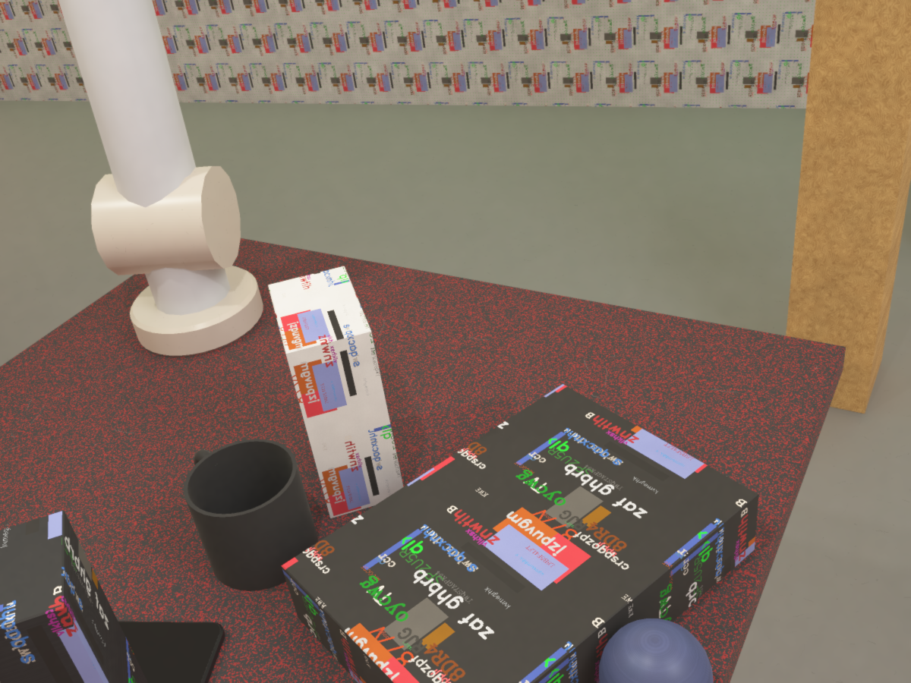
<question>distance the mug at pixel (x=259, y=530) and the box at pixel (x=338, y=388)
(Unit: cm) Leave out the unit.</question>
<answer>11.5</answer>
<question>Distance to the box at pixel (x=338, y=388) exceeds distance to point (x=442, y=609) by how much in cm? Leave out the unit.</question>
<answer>9.6</answer>
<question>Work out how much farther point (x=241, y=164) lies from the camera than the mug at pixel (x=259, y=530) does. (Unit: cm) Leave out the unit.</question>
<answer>260.3</answer>
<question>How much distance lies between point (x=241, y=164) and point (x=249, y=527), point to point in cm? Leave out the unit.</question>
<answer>277.5</answer>
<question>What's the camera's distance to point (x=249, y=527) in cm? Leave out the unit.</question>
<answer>67.3</answer>
